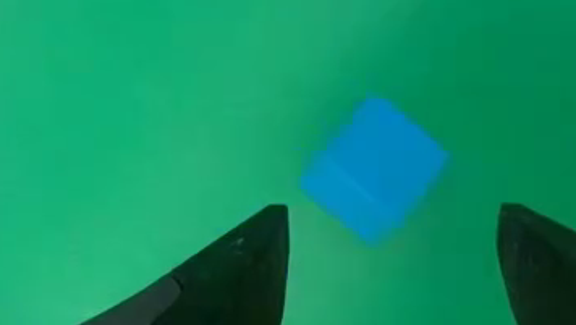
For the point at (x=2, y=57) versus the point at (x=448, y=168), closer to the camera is the point at (x=448, y=168).
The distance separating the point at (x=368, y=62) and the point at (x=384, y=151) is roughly 2.6 centimeters.
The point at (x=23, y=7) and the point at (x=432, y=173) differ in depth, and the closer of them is the point at (x=432, y=173).
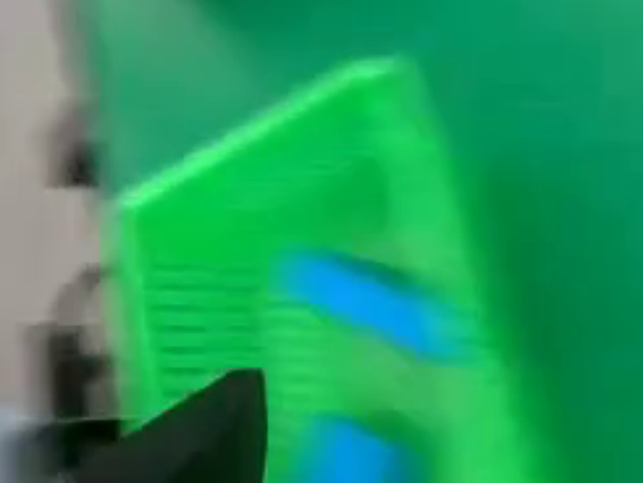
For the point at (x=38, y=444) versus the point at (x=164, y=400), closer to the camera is the point at (x=164, y=400).
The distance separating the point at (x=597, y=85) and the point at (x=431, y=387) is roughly 10.4 centimeters.
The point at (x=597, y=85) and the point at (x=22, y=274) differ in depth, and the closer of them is the point at (x=597, y=85).
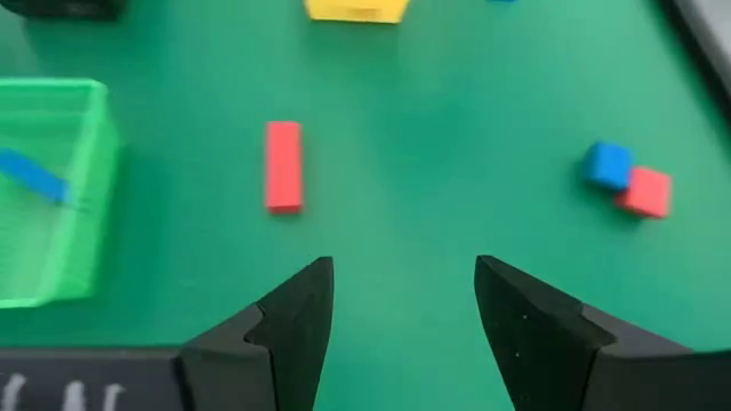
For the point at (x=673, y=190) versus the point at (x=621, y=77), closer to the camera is the point at (x=673, y=190).
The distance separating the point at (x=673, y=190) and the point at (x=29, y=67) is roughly 56.9 centimeters.
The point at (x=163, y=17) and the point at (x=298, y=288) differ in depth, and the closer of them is the point at (x=298, y=288).
